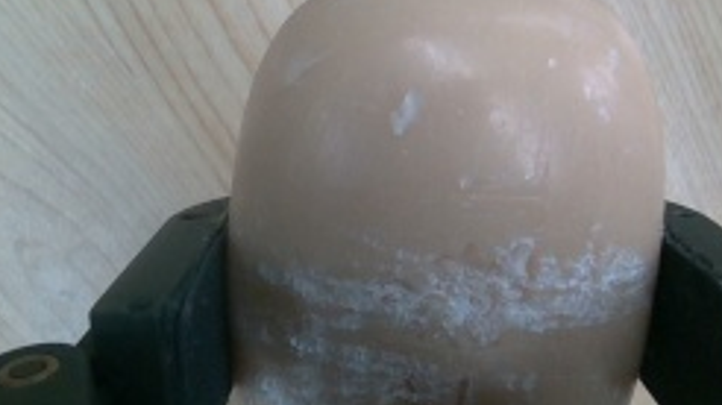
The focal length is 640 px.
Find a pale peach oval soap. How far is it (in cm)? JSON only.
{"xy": [450, 180], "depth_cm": 6.8}
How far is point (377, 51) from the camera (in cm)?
6.8
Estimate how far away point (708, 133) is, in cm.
15.1
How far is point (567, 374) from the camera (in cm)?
7.7
